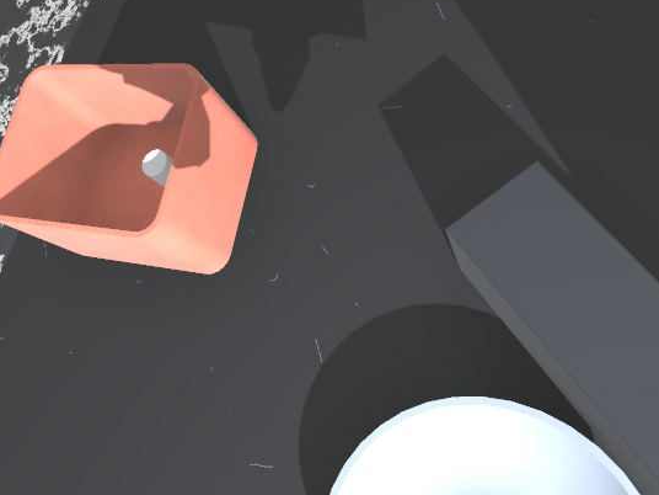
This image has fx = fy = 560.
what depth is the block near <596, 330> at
0.182 m
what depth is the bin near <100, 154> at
0.344 m
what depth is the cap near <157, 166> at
0.292 m
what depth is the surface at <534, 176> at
0.202 m
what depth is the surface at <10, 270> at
0.344 m
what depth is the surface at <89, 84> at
0.298 m
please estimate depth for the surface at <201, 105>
0.259 m
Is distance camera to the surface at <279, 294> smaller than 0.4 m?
yes
